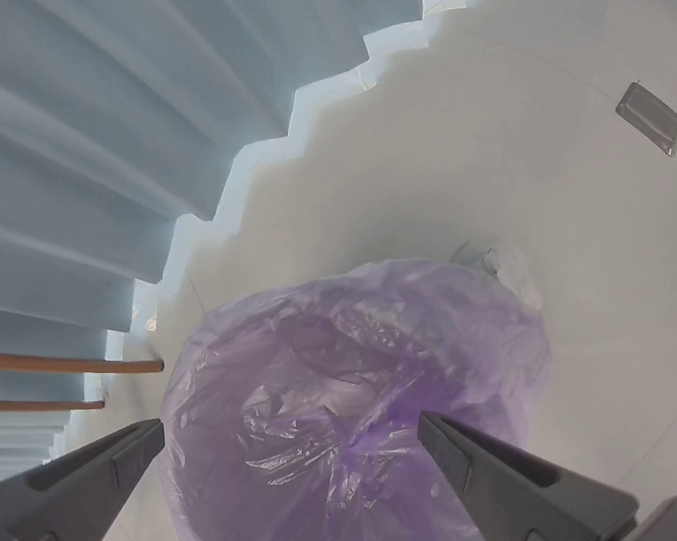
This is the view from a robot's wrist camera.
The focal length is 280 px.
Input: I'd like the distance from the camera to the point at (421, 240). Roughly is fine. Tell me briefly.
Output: It's about 39 centimeters away.
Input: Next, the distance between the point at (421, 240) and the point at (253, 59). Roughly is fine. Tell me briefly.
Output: They're about 41 centimeters apart.
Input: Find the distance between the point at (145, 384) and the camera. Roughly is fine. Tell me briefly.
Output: I'd estimate 52 centimeters.
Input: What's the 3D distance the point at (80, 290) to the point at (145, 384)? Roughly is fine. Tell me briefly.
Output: Straight line: 27 centimeters.
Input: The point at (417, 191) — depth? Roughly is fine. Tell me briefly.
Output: 41 centimeters from the camera.
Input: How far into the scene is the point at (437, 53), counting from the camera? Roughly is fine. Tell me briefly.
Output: About 47 centimeters.
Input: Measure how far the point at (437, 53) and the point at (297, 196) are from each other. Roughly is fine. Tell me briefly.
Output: Around 41 centimeters.
